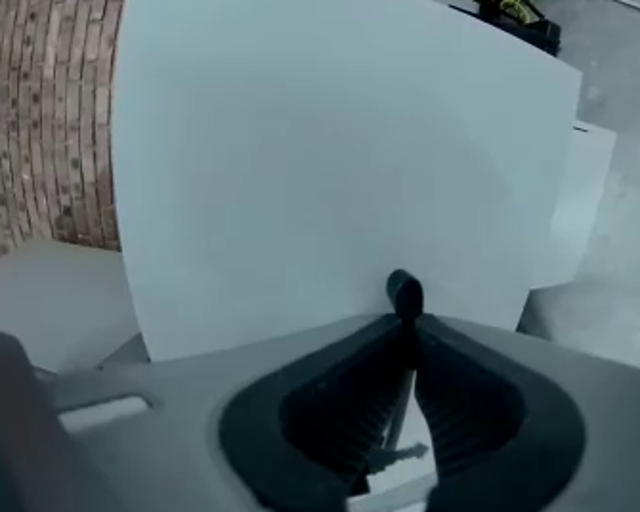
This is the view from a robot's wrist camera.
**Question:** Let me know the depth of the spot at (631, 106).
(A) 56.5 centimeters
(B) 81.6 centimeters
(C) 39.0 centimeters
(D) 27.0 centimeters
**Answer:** D

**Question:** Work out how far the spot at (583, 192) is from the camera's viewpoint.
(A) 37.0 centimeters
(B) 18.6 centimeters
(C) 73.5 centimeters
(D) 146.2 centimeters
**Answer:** A

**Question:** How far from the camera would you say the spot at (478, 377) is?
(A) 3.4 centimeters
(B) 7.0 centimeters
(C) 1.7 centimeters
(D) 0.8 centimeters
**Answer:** B

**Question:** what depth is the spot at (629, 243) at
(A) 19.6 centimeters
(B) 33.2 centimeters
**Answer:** B

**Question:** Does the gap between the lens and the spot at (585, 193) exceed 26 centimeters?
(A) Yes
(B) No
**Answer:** A

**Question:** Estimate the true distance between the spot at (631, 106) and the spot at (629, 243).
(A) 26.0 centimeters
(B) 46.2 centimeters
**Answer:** A

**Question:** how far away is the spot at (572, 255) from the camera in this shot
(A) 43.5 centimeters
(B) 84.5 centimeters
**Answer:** A

